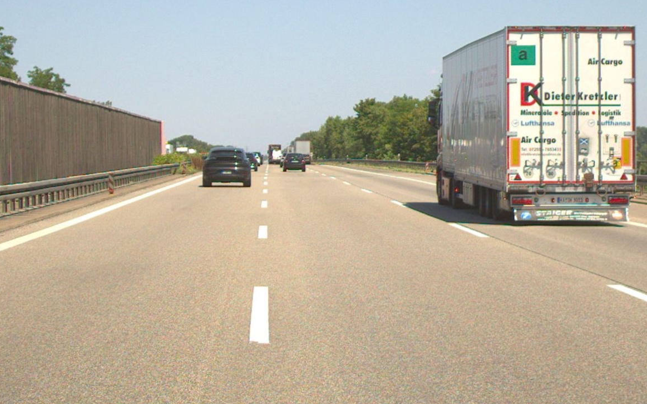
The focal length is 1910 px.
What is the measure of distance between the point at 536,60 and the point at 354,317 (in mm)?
20412

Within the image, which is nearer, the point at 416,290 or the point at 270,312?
the point at 270,312

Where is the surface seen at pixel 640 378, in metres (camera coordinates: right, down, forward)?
(2.06, 1.14, 12.43)

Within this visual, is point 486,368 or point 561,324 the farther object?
point 561,324

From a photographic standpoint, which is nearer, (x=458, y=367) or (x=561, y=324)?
(x=458, y=367)

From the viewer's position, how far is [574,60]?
3670cm

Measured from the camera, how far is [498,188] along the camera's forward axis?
43.3 meters

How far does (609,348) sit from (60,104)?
4630 cm

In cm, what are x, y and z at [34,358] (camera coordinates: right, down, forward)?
(-205, 111, 1360)

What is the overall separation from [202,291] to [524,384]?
8100 millimetres

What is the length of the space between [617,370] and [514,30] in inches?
1062

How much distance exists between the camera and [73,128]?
62.1 meters

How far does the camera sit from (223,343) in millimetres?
14698

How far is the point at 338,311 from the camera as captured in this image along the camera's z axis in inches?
687

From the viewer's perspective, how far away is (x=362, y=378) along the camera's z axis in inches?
489

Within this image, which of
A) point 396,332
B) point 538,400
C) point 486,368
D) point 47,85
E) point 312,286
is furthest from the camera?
point 47,85

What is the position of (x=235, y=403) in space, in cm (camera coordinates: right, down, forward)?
(-52, 117, 1121)

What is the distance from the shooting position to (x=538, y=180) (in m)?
36.8

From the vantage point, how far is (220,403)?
11.2 meters

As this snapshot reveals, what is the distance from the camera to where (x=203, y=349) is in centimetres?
1419

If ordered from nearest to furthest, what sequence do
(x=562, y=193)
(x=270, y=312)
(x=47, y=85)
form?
1. (x=270, y=312)
2. (x=562, y=193)
3. (x=47, y=85)

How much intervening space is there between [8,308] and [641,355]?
21.4 ft

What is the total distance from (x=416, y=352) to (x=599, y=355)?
133 cm
